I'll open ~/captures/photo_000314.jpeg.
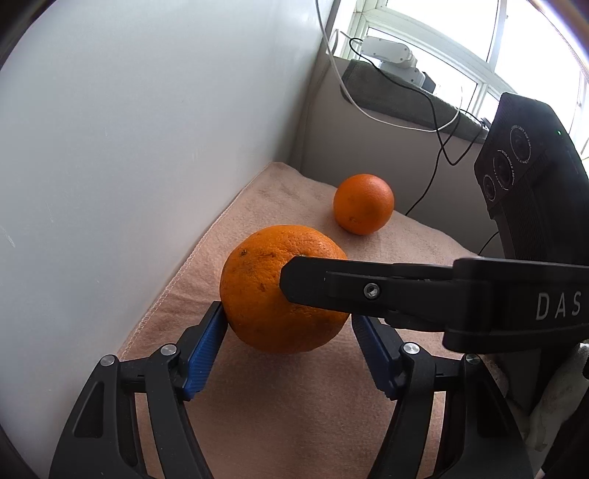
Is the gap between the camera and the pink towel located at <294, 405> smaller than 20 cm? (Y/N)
Y
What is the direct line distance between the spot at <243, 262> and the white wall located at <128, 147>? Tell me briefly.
Somewhere around 7.4 cm.
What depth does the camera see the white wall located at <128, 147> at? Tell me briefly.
Roughly 6.8 cm from the viewpoint.
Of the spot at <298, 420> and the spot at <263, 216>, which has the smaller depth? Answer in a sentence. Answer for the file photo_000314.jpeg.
The spot at <298, 420> is closer.
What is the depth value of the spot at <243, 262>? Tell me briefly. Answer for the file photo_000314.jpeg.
Somewhere near 10.4 cm.
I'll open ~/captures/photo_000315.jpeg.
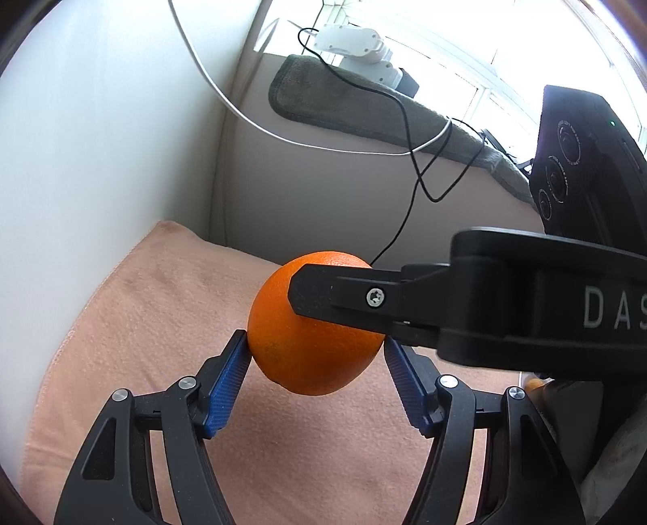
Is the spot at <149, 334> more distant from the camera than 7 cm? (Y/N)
Y
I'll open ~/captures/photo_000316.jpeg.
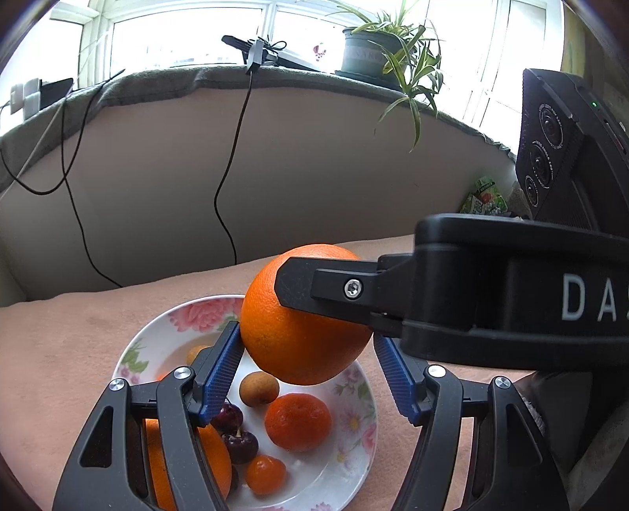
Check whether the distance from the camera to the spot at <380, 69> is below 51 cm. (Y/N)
Y
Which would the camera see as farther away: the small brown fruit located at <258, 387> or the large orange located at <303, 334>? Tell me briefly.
Farther: the small brown fruit
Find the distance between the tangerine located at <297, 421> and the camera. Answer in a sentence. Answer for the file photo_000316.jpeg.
It's about 11.6 cm away.
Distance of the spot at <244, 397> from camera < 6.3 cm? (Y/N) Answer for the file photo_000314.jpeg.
N
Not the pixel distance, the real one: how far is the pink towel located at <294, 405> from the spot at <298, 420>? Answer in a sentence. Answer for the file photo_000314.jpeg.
They're about 1.0 cm apart.
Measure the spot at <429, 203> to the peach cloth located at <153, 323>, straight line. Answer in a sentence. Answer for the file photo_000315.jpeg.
It's about 34.1 cm.
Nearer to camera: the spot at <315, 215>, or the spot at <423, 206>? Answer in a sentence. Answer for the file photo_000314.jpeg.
The nearer one is the spot at <315, 215>.
